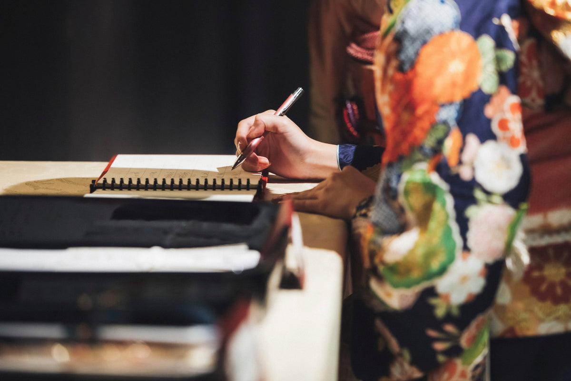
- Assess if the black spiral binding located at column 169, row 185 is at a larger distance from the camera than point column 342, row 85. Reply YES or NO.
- NO
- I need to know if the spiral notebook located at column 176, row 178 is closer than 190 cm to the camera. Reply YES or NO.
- YES
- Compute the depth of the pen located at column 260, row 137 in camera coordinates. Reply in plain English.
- 89.9 cm.
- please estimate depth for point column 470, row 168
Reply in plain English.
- About 57.7 cm from the camera.
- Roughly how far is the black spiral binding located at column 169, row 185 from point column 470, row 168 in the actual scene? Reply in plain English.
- Straight line: 37.6 cm.
